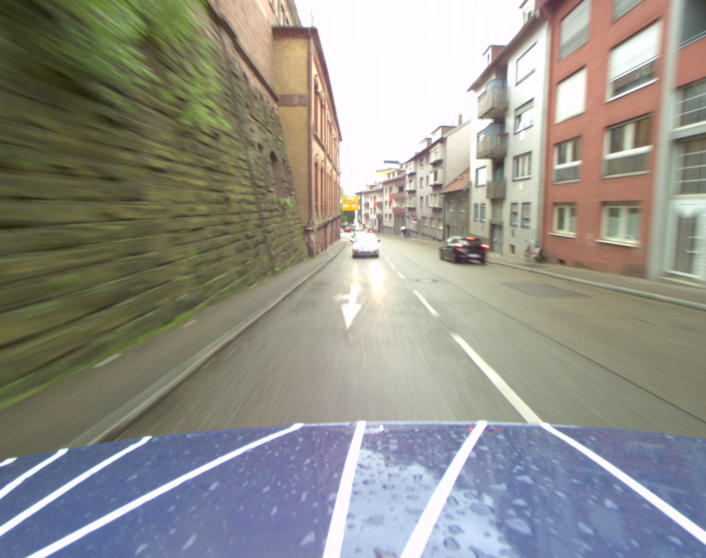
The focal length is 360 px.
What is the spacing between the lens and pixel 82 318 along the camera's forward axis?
4.24 metres

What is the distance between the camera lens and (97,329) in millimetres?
4503

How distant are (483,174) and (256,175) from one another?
2150 centimetres

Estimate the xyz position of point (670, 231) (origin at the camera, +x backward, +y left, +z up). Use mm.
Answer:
(-10088, -9276, 1398)

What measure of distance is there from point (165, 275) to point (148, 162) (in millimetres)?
1978

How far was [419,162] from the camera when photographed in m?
51.6

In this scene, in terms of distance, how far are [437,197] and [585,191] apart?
27726mm

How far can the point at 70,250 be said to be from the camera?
4.20 m

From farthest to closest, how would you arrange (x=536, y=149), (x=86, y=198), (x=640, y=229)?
1. (x=536, y=149)
2. (x=640, y=229)
3. (x=86, y=198)

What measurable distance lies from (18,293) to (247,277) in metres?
6.38

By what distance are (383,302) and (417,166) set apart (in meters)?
48.5

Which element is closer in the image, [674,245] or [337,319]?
[337,319]

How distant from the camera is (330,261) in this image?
20359 mm

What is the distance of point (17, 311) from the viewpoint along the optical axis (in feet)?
11.6

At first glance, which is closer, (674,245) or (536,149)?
(674,245)

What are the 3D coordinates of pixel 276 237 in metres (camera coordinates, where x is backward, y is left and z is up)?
(-13.99, 2.99, 1.65)

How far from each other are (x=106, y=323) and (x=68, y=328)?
0.60 meters

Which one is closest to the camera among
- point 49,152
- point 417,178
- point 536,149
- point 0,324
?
point 0,324

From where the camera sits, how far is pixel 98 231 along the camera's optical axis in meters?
4.68

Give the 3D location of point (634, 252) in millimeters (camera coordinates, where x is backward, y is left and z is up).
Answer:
(-11401, -9209, 884)

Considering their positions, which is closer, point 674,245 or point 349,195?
point 674,245

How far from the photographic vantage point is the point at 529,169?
1888cm

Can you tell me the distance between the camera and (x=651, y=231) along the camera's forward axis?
10.6m
